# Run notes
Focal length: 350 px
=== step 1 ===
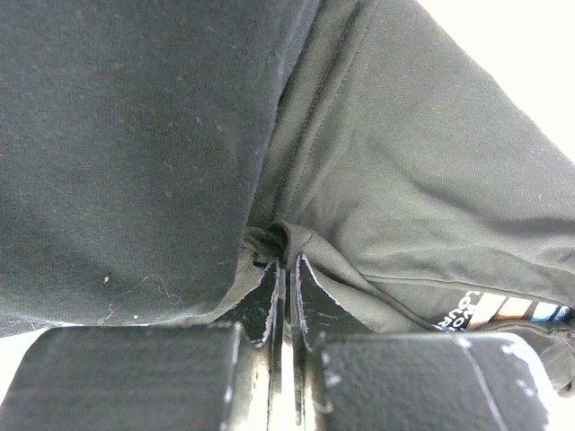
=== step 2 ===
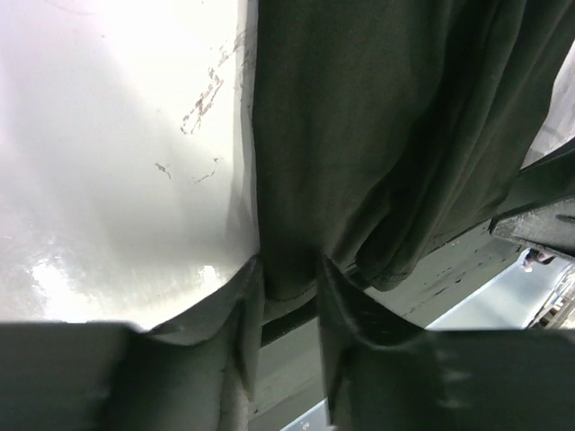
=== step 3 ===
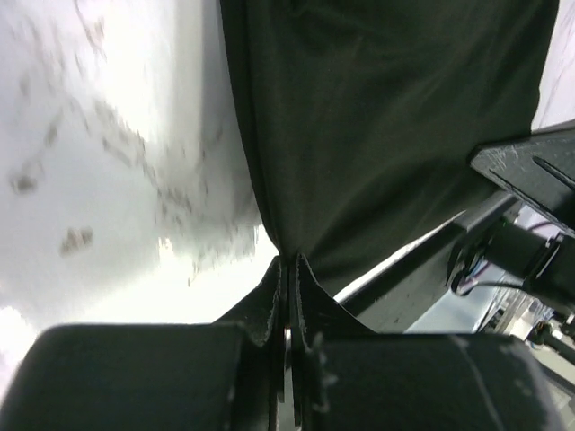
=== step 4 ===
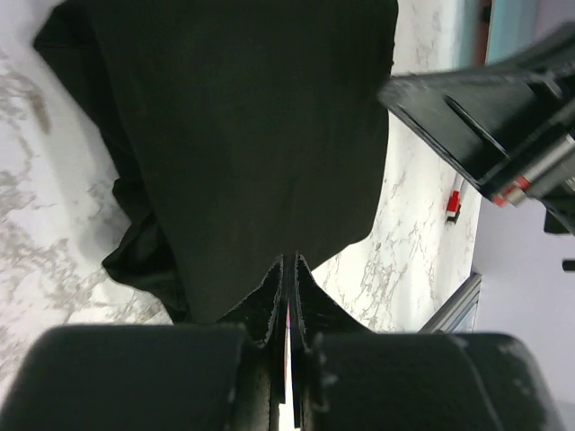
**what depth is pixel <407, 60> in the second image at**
About 12.6 cm.

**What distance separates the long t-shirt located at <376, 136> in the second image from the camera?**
About 14.0 cm.

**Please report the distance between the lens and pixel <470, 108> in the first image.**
About 17.3 cm.

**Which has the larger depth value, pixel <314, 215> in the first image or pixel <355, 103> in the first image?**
Pixel <314, 215> in the first image.

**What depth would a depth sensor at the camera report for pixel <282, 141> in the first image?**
About 14.7 cm.

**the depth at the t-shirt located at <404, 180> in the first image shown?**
About 18.5 cm.

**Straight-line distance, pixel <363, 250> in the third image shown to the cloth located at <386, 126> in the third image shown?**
About 7.3 cm.

